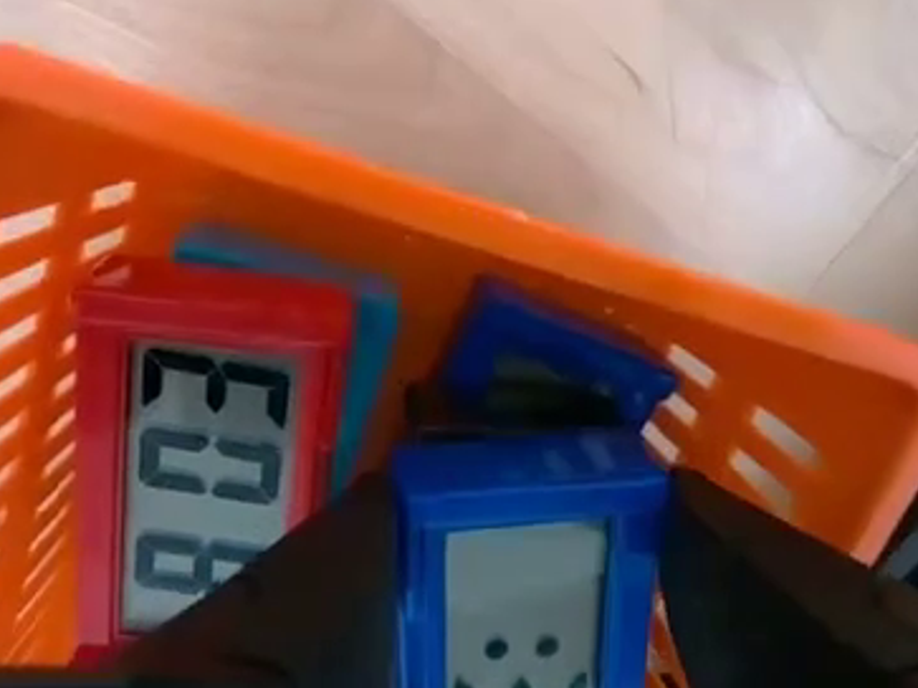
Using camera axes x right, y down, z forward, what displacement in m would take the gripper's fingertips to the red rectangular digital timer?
-0.038, -0.021, -0.011
